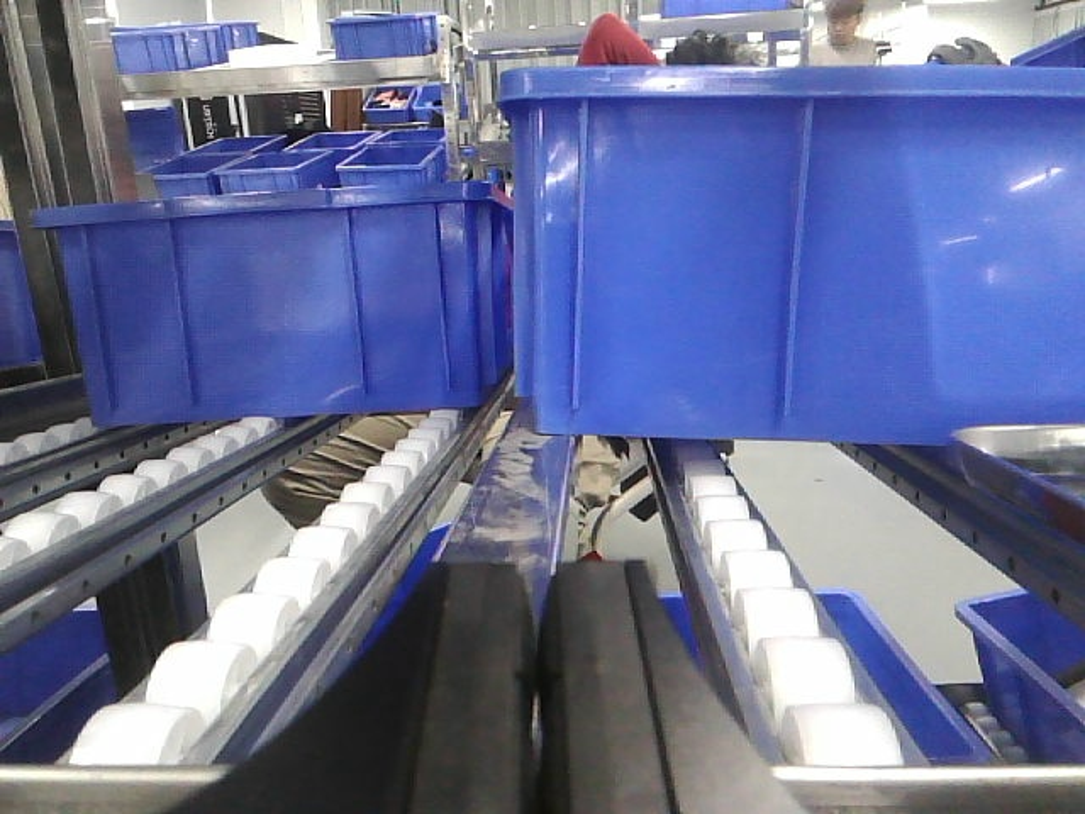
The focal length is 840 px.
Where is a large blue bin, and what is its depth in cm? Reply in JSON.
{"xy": [792, 253], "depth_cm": 40.4}
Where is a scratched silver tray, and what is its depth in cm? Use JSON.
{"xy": [1029, 465], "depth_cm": 36.7}
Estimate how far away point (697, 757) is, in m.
0.072
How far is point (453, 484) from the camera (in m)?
0.563
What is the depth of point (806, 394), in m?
0.424
